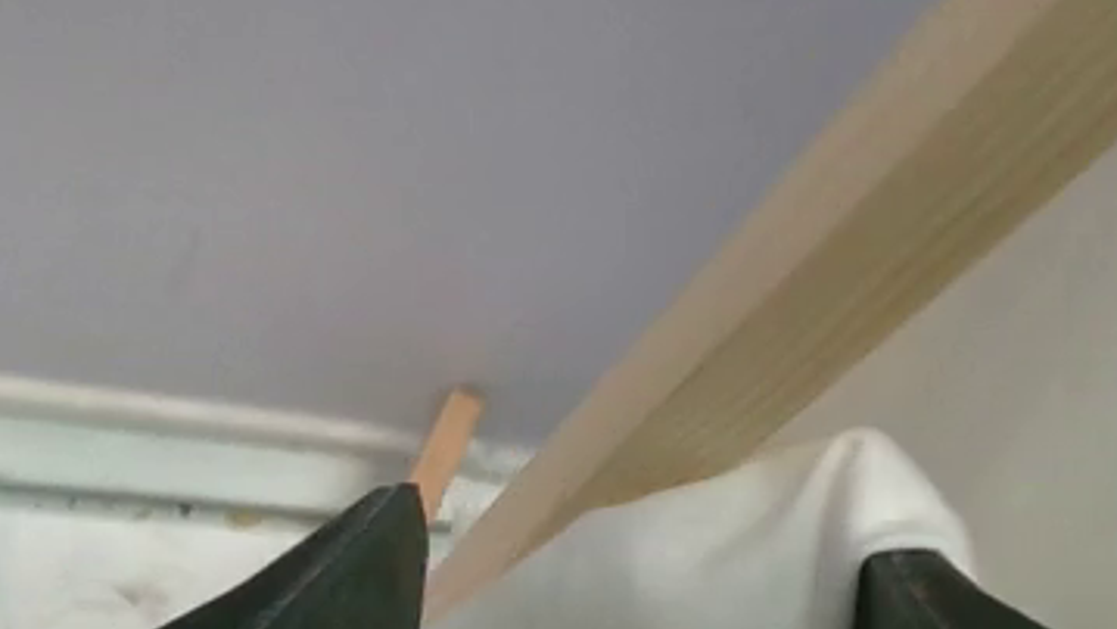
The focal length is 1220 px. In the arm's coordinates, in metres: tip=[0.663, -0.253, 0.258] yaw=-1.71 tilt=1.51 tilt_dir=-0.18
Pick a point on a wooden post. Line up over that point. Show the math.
Wooden post: pixel (1040, 79)
Going straight down, the gripper lands at: (621, 526)
Gap right in the image ≈ -0.004 m
Gap up in the image ≈ 0.001 m
Image right, in the arm's axes = (cos(yaw), sin(yaw)) = (cos(-1.71), sin(-1.71)) = (-0.139, -0.990)
Image up, in the arm's axes = (-sin(yaw), cos(yaw)) = (0.990, -0.139)
Move = gap right × image right + gap up × image up = -0.004 × (-0.139, -0.990) + 0.001 × (0.990, -0.139) = (0.002, 0.004) m
Goal = tip + move = (0.663, -0.253) + (0.002, 0.004) = (0.665, -0.249) m
Length of the move = √(0.002² + 0.004²) = 0.004 m
Already lined up (within 0.02 m)? 0.004 < 0.02, so yes
